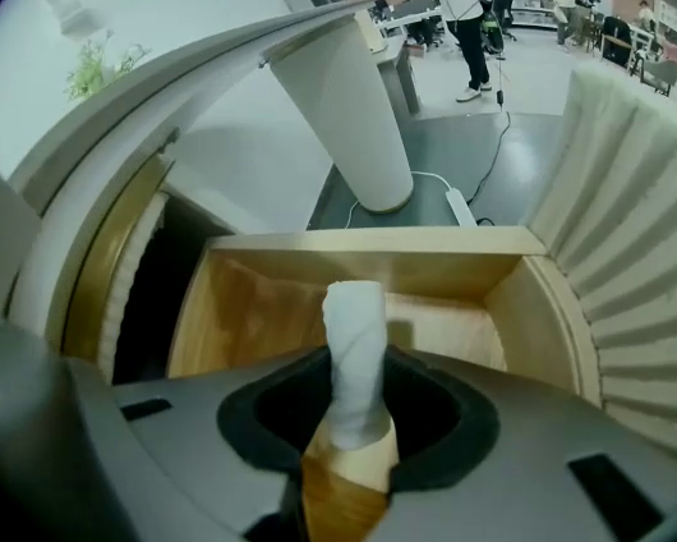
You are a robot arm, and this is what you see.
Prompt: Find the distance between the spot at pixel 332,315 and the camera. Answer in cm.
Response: 10.5 cm

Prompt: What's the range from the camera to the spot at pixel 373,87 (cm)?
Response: 38.4 cm

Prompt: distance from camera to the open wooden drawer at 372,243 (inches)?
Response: 4.0 in

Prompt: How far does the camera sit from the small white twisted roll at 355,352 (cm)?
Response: 9.7 cm

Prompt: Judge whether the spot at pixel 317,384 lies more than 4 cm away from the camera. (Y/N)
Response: Y

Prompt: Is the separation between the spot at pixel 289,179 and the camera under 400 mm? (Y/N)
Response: N

